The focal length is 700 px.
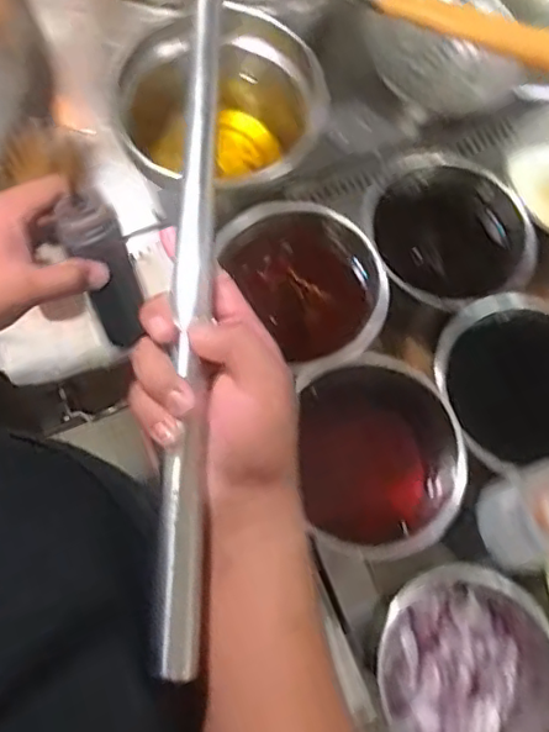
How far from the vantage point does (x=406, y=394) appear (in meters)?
0.753

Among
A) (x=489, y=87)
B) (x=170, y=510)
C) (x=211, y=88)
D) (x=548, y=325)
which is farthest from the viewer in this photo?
(x=489, y=87)

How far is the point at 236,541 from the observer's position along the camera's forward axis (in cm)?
39.7

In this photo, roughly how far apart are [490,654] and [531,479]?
0.226m

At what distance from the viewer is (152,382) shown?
15.55 inches

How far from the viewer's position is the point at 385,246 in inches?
31.29

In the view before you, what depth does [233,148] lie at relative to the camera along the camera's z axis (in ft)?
2.900

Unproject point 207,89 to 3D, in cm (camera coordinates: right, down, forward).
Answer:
(-4.5, -18.8, 45.6)

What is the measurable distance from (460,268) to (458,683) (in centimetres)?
40.0

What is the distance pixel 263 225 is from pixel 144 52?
10.12 inches

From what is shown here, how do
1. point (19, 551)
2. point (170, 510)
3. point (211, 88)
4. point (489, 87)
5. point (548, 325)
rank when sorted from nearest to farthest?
point (19, 551) < point (170, 510) < point (211, 88) < point (548, 325) < point (489, 87)

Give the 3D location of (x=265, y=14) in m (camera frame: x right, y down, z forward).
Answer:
(-0.009, -0.389, 0.734)

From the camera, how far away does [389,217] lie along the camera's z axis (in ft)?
2.564

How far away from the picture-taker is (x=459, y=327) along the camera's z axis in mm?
698

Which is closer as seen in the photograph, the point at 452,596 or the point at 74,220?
the point at 74,220

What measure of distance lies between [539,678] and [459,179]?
1.604ft

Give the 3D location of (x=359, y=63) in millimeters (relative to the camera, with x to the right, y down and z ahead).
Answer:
(122, -432, 962)

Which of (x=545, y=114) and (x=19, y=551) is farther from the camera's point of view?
(x=545, y=114)

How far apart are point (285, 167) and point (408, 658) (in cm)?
47.9

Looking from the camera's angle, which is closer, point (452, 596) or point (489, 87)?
point (452, 596)

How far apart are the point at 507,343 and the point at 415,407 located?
11.3cm

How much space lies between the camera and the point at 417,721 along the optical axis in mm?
688

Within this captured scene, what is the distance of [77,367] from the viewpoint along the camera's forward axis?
784 millimetres
